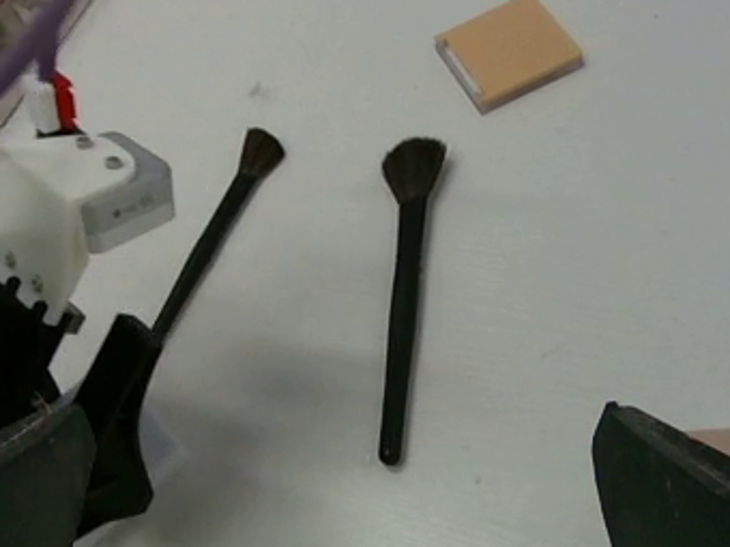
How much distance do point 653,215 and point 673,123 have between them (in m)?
0.06

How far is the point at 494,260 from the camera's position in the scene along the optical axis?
0.44 metres

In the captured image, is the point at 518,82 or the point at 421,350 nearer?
the point at 421,350

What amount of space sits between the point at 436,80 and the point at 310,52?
96 mm

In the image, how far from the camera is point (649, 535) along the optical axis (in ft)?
0.40

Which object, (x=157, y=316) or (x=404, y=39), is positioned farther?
(x=404, y=39)

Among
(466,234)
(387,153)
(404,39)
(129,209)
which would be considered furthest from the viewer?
(404,39)

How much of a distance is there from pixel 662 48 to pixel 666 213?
116 millimetres

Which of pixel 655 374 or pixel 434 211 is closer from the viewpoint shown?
pixel 655 374

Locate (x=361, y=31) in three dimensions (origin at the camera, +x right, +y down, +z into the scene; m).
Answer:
(-0.002, -0.160, 0.564)

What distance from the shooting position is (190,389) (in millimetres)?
445

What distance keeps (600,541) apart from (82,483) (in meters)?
0.27

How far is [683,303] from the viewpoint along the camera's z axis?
401 mm

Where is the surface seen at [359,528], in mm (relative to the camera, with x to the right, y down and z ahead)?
(-3, 116, 381)

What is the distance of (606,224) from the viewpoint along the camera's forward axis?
1.427 ft

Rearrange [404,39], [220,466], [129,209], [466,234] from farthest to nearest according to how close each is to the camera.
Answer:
1. [404,39]
2. [466,234]
3. [220,466]
4. [129,209]

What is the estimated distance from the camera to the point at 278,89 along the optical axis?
55.5 cm

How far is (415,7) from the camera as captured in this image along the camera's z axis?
0.56m

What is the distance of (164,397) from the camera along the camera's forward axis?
0.45 metres

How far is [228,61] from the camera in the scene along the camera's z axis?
58.3cm

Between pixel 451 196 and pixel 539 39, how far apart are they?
11.5 cm

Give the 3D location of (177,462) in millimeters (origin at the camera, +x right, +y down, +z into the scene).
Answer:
(-95, 96, 422)

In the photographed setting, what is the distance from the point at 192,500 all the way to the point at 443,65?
0.30 metres
